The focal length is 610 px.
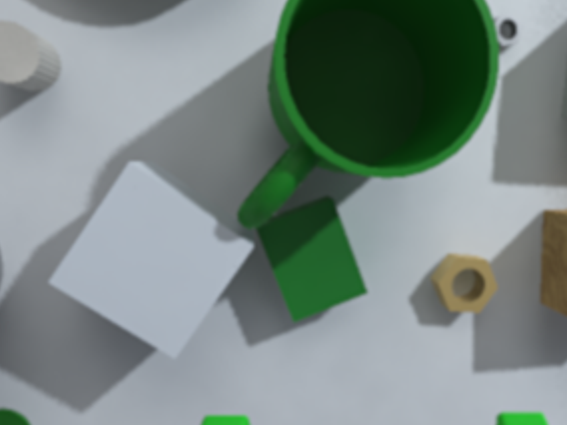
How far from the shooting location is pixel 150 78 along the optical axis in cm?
27.4

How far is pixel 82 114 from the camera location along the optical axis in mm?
274

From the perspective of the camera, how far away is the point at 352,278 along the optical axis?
0.261 metres

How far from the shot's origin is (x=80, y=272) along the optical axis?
0.227 metres

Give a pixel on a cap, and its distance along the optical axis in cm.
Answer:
[16,56], 24.6 cm

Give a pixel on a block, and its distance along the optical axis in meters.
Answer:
(312, 258), 0.260 meters

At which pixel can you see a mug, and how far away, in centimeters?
(376, 66), 27.4 centimeters

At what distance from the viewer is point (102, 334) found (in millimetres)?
282

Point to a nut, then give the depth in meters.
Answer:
(478, 288), 0.281 meters
